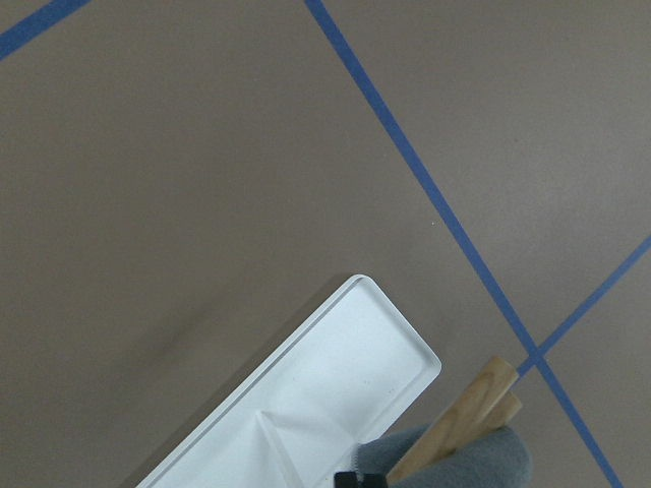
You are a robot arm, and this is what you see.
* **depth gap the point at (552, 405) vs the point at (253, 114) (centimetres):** 12.1
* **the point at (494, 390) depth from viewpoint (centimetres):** 22.4
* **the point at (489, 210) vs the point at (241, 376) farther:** point at (489, 210)
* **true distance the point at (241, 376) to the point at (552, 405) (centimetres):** 28.2
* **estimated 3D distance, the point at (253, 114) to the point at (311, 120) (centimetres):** 3.8
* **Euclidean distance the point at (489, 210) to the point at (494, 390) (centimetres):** 17.9
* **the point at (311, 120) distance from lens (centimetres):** 31.1
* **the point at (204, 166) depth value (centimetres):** 29.3
